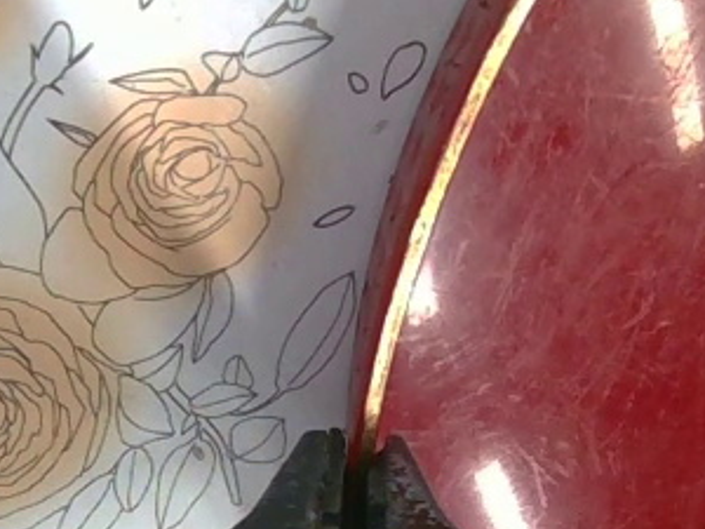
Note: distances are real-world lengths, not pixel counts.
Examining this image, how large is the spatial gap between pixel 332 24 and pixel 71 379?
0.195 feet

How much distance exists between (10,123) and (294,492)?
5.6cm

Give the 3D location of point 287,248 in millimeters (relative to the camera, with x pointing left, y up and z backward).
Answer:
(9, 2, -143)

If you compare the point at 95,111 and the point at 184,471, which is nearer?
the point at 95,111

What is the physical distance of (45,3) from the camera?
120 millimetres

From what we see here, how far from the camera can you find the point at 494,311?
15.0 centimetres

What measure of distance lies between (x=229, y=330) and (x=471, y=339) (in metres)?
0.036

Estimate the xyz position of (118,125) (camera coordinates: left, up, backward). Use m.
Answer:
(0.029, 0.017, -0.128)

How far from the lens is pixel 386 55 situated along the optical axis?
13.6 centimetres

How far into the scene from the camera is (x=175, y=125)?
0.130m

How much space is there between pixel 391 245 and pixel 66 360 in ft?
0.156

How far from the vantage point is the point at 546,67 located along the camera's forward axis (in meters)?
0.138

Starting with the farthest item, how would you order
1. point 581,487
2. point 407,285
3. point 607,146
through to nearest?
point 581,487, point 607,146, point 407,285

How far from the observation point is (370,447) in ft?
0.427

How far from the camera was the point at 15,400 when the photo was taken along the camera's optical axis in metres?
0.138

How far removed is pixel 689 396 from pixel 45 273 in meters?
0.108

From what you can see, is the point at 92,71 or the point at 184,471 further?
the point at 184,471

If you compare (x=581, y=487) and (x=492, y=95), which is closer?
(x=492, y=95)

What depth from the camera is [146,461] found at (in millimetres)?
148

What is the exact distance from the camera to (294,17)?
0.427ft

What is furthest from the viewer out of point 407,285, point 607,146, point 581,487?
point 581,487

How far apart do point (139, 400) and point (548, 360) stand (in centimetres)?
6.3

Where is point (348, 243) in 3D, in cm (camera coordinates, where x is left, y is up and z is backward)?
(0.0, 0.3, -14.6)
